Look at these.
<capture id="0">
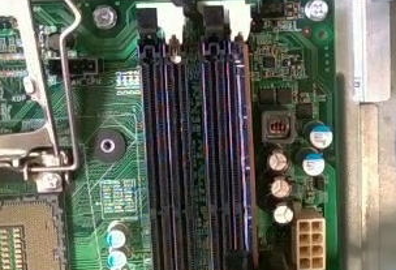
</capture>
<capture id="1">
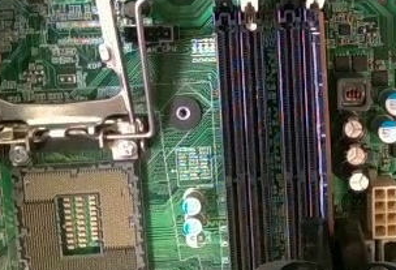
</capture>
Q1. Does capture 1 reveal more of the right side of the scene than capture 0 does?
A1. no

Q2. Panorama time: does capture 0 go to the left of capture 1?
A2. no

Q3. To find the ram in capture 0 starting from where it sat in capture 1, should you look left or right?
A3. left

